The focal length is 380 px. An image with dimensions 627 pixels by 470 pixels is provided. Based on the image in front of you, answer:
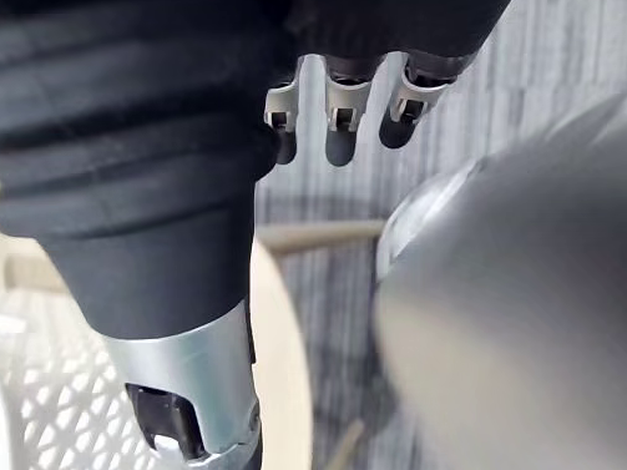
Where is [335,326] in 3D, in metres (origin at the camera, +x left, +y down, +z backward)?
(-0.040, 0.164, -0.679)

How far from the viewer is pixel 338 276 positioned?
2.217 feet

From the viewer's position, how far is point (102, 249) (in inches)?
2.27

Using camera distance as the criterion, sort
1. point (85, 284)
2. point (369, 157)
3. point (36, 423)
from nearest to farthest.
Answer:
point (85, 284), point (36, 423), point (369, 157)

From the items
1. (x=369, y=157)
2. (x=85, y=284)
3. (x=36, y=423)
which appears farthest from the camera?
(x=369, y=157)

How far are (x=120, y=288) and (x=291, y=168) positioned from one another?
2.152 feet

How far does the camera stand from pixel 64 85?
0.05m

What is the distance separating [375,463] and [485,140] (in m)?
0.56

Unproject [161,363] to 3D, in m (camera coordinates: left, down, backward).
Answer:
(0.027, 0.023, -0.063)

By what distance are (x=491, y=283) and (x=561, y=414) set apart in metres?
0.04

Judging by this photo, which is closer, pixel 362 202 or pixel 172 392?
pixel 172 392

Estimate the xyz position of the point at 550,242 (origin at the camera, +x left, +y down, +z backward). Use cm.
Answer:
(-6.5, 0.2, -11.1)

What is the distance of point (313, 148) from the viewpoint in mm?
687

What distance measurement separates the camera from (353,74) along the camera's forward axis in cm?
10.6

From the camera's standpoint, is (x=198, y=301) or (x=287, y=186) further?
(x=287, y=186)

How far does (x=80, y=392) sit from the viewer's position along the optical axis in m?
0.17

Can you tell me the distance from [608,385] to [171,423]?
0.10 m

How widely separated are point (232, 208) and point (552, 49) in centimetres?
65.9

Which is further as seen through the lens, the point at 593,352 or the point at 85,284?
the point at 593,352

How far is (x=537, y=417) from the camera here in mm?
103

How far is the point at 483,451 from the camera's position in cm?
10.9

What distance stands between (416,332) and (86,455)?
174 millimetres

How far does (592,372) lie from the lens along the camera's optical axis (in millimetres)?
99
